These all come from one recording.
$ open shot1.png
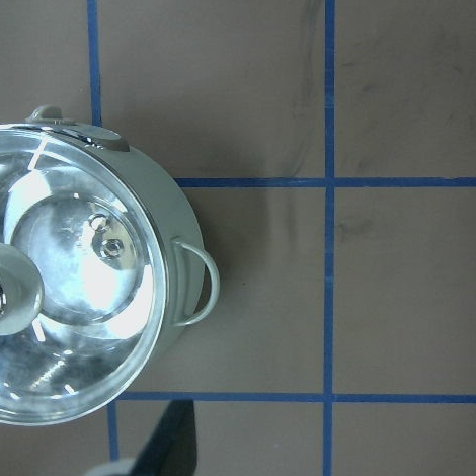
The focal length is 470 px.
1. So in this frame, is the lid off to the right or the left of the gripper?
left
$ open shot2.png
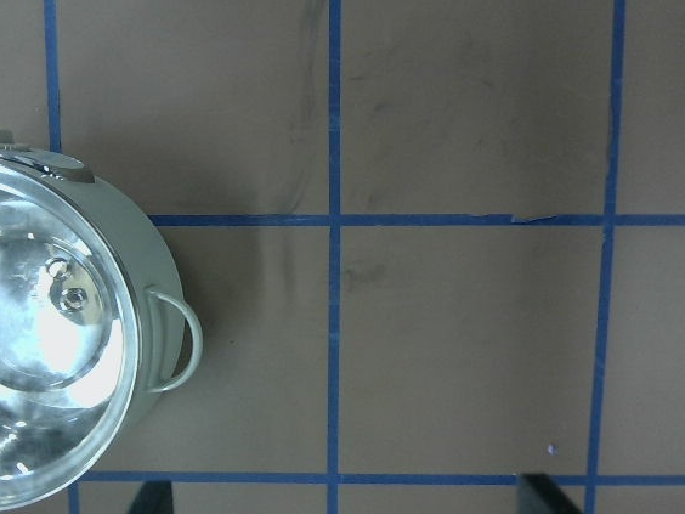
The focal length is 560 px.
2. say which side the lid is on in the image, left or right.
left
